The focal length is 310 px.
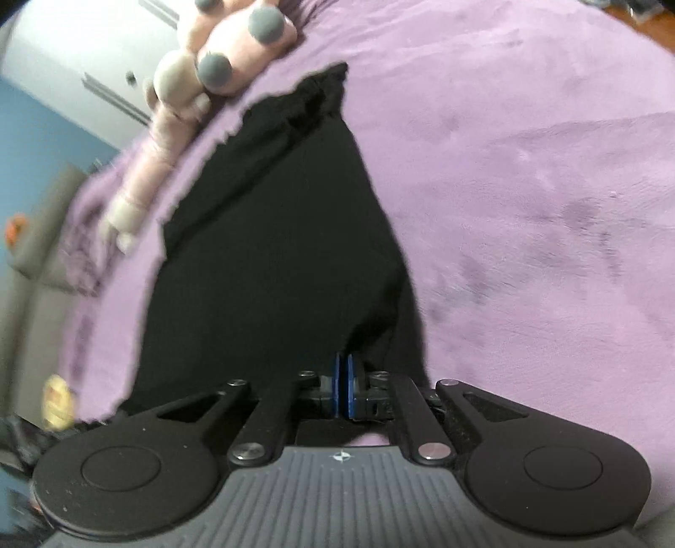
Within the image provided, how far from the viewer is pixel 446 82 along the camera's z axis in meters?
0.207

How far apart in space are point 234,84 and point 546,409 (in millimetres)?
850

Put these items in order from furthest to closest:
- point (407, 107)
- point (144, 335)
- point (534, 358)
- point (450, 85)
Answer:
1. point (144, 335)
2. point (407, 107)
3. point (450, 85)
4. point (534, 358)

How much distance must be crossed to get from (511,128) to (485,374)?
13.9 cm

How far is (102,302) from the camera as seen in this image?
0.904m

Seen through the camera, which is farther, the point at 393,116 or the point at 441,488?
the point at 393,116

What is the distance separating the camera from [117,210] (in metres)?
0.768

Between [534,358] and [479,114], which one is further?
[479,114]

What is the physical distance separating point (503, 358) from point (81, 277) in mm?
1494

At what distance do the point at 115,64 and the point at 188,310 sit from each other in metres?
2.517

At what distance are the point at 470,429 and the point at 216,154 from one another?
57.4cm

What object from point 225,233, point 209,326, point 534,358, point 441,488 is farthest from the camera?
point 225,233

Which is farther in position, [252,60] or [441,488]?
[252,60]

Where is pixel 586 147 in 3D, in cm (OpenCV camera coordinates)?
(13.0, -7.3, 11.7)

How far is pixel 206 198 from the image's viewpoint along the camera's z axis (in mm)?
435

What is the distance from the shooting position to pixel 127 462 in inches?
1.74

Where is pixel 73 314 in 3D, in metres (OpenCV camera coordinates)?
(-1.258, 0.141, 1.082)

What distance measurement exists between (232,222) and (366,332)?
9.57 inches

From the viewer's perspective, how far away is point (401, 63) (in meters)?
0.274

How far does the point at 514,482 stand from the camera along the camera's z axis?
42 mm

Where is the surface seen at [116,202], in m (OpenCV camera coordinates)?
(-0.697, -0.253, 0.776)

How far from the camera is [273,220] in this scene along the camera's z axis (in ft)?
0.923

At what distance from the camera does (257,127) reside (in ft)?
1.385
